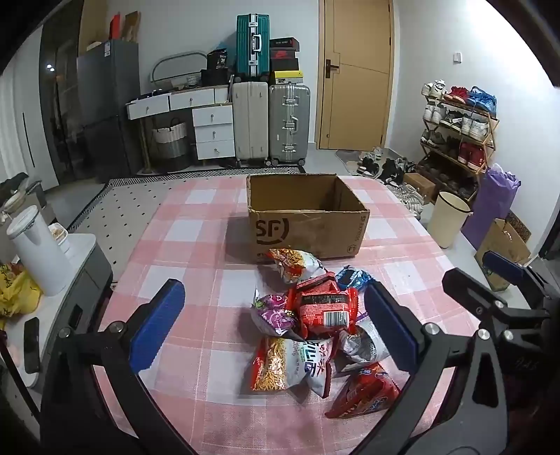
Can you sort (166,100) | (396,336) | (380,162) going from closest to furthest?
(396,336) < (166,100) < (380,162)

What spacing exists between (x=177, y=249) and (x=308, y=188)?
38.7 cm

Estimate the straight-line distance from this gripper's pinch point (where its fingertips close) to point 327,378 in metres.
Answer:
0.198

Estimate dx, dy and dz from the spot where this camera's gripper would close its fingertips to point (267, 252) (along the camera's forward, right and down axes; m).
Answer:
(0.312, -0.016, 0.030)

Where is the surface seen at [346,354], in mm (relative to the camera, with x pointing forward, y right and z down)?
(257, 103, 192)

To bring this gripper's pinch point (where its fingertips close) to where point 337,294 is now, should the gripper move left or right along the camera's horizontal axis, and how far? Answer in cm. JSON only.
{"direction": "right", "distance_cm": 8.9}

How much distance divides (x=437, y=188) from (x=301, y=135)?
165.6 cm

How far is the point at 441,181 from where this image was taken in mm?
1663

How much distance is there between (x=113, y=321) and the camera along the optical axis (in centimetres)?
30.1

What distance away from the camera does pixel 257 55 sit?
1953 mm

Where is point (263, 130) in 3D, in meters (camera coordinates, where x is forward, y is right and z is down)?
(2.281, -0.134, -1.035)

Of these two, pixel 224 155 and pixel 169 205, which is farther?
pixel 224 155

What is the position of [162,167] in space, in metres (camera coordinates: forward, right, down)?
(2.355, -1.402, -0.680)

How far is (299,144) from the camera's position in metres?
2.425

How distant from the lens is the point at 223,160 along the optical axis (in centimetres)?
251.4

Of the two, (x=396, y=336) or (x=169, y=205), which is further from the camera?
(x=169, y=205)

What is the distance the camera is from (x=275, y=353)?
244mm

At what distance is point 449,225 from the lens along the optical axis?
122.0cm

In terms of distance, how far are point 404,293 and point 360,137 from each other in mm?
3273

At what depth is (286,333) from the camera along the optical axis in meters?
0.274

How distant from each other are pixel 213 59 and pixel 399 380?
2.946 metres

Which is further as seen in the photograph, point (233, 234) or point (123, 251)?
point (123, 251)

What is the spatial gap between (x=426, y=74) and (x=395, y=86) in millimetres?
771

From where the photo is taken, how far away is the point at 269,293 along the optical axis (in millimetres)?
400

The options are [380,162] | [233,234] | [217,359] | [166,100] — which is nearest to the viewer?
[217,359]

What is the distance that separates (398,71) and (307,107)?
2.010 m

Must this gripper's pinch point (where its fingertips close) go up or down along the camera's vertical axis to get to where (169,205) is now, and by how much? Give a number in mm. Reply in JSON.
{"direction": "up", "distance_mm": 90}
